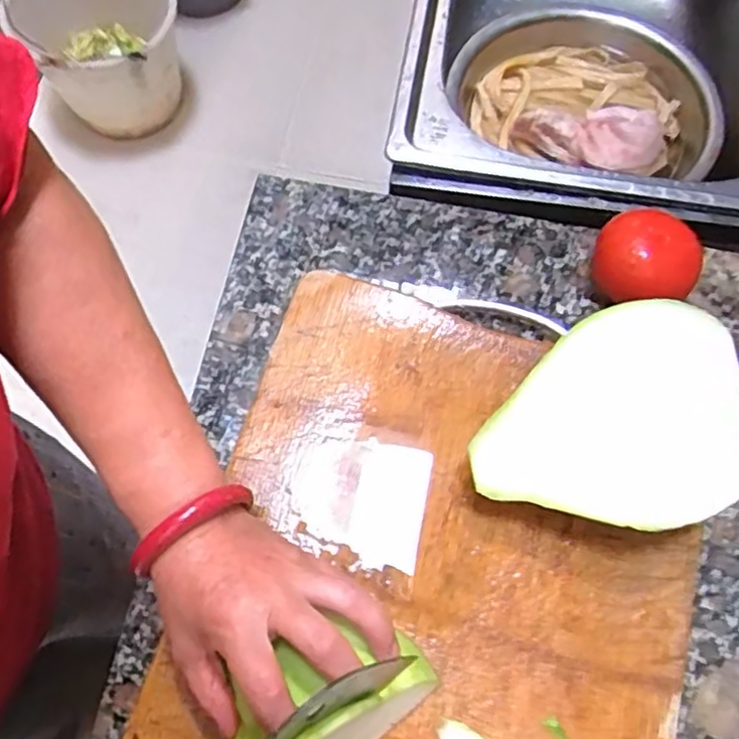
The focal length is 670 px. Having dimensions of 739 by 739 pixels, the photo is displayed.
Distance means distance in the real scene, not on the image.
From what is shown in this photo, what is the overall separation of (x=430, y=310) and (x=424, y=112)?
0.197m

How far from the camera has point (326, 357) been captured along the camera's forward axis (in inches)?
18.10

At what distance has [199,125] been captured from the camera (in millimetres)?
1385

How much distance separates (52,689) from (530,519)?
447mm

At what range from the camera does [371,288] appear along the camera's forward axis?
47.7 centimetres

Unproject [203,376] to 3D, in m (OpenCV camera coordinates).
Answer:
(-0.117, 0.005, 0.475)

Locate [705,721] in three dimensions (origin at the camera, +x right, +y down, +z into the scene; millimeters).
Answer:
(198, 208, 397)

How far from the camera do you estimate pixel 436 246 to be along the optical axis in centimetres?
50.9

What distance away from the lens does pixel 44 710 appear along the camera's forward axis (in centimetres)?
58.0

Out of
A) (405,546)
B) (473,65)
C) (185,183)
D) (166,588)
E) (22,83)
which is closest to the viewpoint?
(22,83)

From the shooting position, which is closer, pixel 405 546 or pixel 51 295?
pixel 51 295

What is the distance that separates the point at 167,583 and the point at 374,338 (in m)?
0.206

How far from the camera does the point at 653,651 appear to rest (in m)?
0.392

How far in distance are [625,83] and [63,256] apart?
0.638m

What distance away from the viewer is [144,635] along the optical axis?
0.414 metres

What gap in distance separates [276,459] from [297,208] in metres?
0.201

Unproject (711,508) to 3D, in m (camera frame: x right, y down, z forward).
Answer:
(0.179, 0.073, 0.352)

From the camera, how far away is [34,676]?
533mm

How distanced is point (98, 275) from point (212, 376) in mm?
142

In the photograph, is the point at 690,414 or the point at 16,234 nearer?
the point at 16,234

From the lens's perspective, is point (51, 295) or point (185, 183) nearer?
point (51, 295)

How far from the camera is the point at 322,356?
0.460 m

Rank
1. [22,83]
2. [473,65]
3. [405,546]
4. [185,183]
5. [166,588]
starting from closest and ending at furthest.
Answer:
1. [22,83]
2. [166,588]
3. [405,546]
4. [473,65]
5. [185,183]
